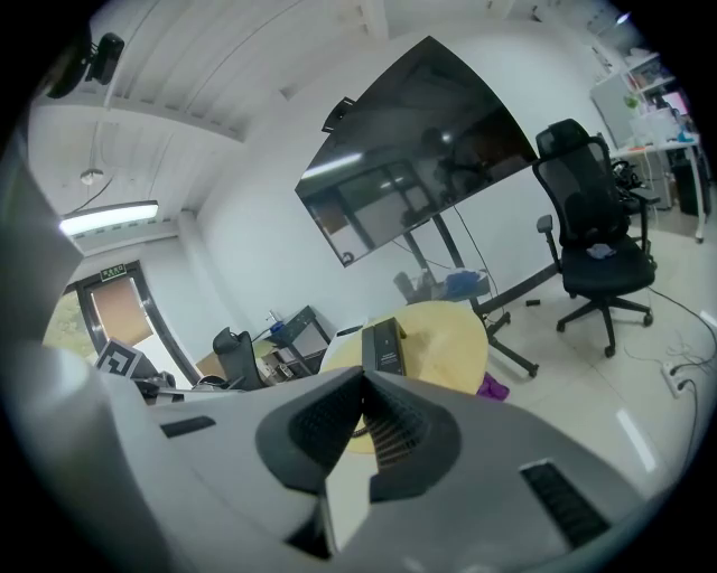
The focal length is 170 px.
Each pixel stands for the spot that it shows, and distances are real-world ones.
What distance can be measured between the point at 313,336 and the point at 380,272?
3.083 feet

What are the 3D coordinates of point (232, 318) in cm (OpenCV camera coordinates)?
(-150.0, 39.0, 169.1)

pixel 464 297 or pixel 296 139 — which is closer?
pixel 464 297

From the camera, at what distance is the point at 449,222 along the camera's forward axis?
3.642ft

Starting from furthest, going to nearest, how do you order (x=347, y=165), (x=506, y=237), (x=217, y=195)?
1. (x=217, y=195)
2. (x=506, y=237)
3. (x=347, y=165)

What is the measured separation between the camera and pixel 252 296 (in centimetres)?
170.7

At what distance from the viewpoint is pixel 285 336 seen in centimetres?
118.9

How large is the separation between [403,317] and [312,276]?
104.2cm

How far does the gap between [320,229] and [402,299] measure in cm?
82.2

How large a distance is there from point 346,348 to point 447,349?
418 millimetres

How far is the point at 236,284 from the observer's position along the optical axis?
1723mm

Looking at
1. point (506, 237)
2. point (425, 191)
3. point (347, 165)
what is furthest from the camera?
point (506, 237)

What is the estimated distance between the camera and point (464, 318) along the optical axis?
1.369 feet

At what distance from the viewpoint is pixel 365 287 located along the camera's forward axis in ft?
4.539

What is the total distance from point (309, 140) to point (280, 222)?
74.2cm

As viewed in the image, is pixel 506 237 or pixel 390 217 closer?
pixel 390 217

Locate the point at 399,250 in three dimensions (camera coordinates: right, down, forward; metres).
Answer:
(0.295, -0.265, 1.235)

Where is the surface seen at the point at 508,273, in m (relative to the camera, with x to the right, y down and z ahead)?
(1.188, -0.094, 1.100)

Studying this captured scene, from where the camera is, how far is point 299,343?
66.64 inches

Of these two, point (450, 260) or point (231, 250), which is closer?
point (450, 260)

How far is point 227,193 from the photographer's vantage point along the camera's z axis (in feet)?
4.638

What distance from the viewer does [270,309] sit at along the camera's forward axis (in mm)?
1699

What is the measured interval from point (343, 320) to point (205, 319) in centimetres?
168.8
